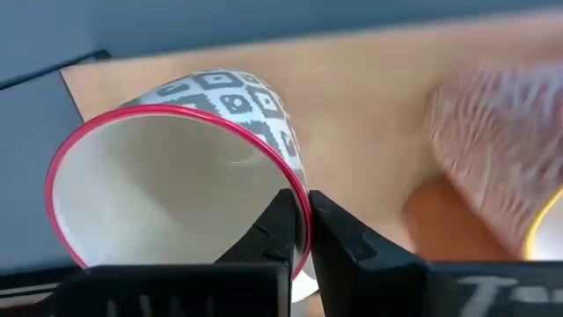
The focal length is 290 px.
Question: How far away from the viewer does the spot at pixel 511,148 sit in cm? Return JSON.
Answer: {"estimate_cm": 11.8}

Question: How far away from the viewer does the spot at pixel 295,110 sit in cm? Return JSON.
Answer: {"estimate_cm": 19.6}

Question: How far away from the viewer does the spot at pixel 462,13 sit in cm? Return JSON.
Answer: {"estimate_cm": 20.9}

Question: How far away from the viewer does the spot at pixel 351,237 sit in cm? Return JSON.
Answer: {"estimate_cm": 6.8}

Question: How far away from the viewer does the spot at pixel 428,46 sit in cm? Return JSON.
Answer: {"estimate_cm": 17.9}

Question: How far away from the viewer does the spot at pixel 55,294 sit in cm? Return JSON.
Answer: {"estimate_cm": 3.5}

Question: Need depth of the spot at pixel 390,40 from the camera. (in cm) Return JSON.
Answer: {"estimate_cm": 17.7}

